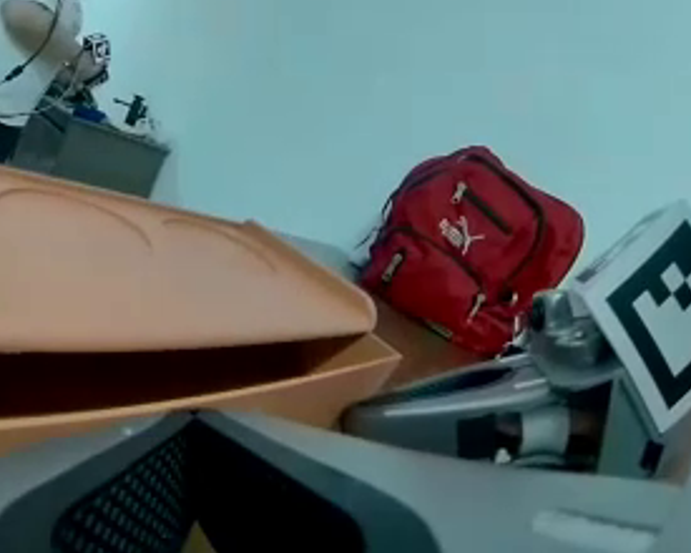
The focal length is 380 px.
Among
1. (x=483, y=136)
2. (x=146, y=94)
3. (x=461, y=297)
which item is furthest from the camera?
(x=146, y=94)

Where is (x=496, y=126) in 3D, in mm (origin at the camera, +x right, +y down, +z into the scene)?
(366, -329, 894)

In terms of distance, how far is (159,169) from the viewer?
1380mm

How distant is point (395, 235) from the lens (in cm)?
72.3

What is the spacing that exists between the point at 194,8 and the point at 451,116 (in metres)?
1.262

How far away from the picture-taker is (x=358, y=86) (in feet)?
3.414

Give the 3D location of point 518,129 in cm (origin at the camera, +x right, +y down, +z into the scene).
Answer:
(41.0, -31.4, 87.3)

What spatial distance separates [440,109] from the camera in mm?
948

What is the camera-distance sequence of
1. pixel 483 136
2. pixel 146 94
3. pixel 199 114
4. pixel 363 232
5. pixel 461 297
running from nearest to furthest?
pixel 461 297 < pixel 483 136 < pixel 363 232 < pixel 199 114 < pixel 146 94

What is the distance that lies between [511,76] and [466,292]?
56.0cm

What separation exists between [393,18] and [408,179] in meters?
0.559

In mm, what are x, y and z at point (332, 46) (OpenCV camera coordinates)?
(6, -689, 1073)

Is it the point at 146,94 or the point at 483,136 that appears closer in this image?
the point at 483,136

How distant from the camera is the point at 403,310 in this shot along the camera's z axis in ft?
2.323

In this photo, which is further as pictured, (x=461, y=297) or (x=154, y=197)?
(x=154, y=197)

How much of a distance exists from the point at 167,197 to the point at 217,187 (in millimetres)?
280

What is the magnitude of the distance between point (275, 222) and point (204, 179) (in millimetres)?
365

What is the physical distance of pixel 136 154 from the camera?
1252 millimetres

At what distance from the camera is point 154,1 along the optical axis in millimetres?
1506

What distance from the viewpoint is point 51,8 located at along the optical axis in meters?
0.581

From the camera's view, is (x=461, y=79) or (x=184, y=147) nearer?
(x=461, y=79)

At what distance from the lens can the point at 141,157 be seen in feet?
4.184

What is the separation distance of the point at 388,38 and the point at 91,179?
1115 millimetres
